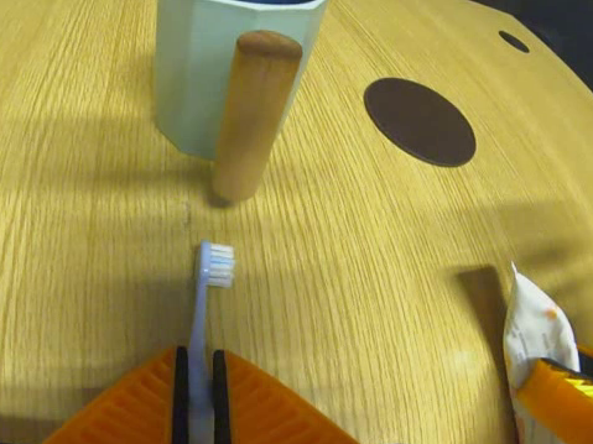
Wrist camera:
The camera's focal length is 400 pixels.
**Question:** Which object has the greater depth, the point at x=48, y=245 or the point at x=110, y=129?
**Answer:** the point at x=110, y=129

**Question:** Where along the depth axis is the point at x=110, y=71, counting from the camera, in millimeters? A rough figure will do.
**Answer:** 216 millimeters

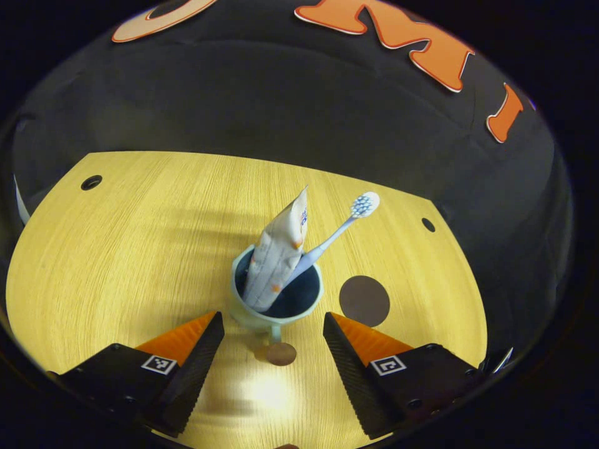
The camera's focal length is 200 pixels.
**Question:** Which object has the greater depth, the wooden desktop at x=137, y=249 or the round dark coaster at x=364, y=302?
**Answer:** the round dark coaster

**Question:** Where along the depth axis is the point at x=209, y=316, counting from the camera, in millimeters? A rough figure will do.
**Answer:** 120 millimeters

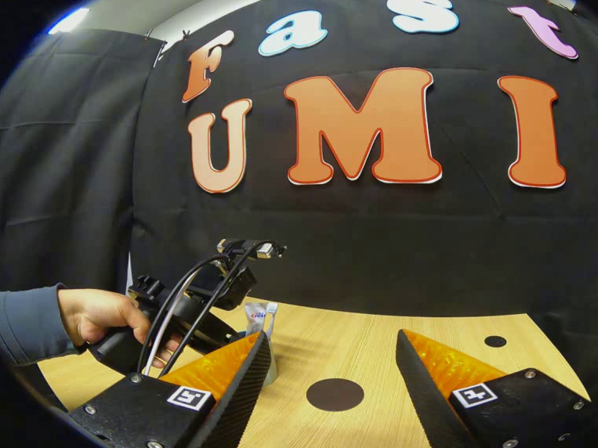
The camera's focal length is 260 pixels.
**Question:** Which object has the greater depth, the point at x=436, y=347 or the coaster at x=335, y=394?
**Answer:** the coaster at x=335, y=394

**Question:** Where along the depth axis is the point at x=307, y=338, counting from the camera, in millimeters? A rough figure will do.
**Answer:** 489 millimeters

